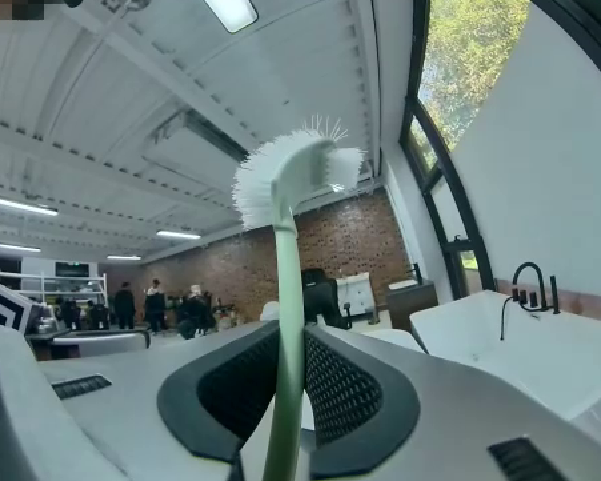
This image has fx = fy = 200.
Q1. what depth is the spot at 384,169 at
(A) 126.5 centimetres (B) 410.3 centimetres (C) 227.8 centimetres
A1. (B)

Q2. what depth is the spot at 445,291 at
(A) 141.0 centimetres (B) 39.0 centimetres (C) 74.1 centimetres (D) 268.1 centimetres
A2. (D)

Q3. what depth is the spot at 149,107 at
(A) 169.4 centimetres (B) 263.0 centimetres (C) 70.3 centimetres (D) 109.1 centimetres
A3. (A)

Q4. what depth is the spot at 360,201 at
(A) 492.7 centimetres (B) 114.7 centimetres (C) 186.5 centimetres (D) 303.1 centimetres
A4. (A)

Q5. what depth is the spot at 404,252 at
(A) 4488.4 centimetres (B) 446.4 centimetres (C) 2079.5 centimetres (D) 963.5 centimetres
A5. (B)

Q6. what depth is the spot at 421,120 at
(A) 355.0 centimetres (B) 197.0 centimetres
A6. (B)

